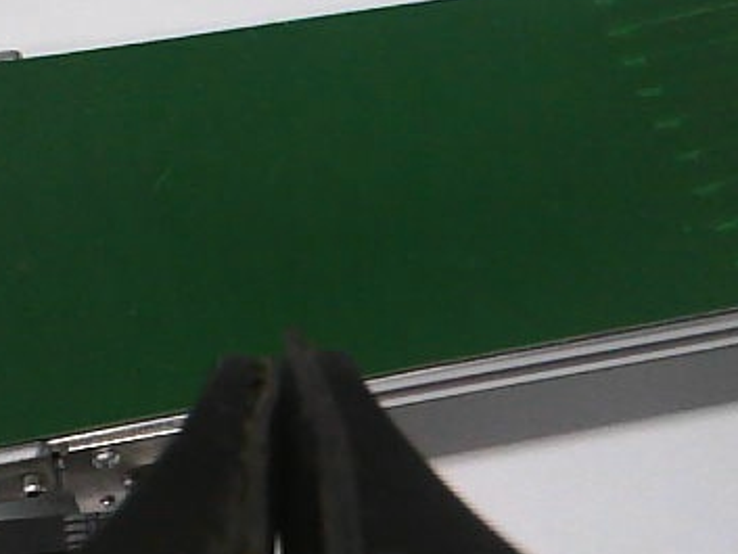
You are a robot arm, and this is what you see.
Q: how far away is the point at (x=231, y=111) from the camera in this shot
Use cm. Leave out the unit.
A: 35.5
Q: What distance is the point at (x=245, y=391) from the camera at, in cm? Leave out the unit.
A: 10.8
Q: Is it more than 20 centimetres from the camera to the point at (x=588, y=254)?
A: Yep
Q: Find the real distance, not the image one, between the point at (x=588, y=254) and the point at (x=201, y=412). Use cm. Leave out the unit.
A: 24.6
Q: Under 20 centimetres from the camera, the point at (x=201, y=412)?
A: Yep
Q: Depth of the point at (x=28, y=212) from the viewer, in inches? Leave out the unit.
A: 12.9
